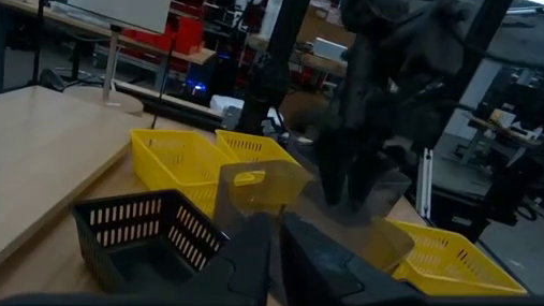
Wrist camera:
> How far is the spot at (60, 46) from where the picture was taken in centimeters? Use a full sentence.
Looking through the camera, the spot at (60, 46) is about 319.9 cm away.
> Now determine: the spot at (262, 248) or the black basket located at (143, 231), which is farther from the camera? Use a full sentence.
Checking the spot at (262, 248) against the black basket located at (143, 231), the farther from the camera turns out to be the black basket located at (143, 231).
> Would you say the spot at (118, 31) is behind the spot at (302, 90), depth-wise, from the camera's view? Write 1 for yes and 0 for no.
0
